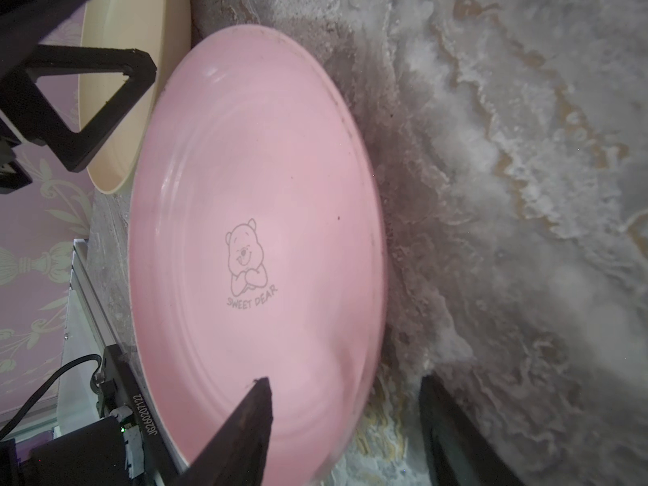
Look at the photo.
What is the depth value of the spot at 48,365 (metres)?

Its depth is about 0.49 metres.

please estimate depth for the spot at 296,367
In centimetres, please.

Its depth is about 13 centimetres.

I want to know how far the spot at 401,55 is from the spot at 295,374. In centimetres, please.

14 centimetres or so.

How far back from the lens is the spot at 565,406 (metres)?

The depth is 0.07 metres.

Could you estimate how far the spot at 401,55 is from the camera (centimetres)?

10 centimetres.

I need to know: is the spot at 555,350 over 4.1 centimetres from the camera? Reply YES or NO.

YES

